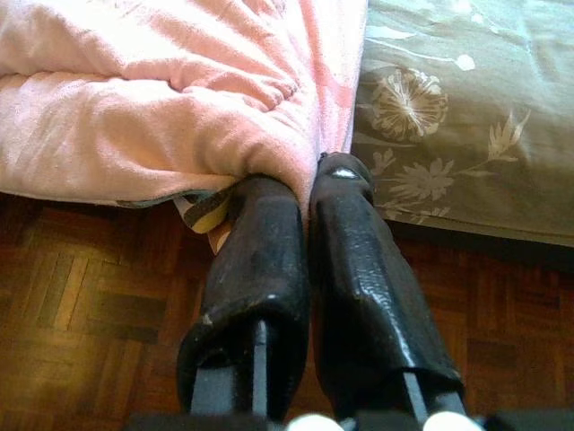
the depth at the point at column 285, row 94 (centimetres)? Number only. 9.8
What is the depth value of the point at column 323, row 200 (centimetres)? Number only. 7.4
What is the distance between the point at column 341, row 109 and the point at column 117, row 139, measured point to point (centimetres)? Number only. 6.8
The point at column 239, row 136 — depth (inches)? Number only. 3.2
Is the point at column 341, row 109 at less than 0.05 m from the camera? No.
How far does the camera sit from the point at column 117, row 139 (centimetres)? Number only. 9.8
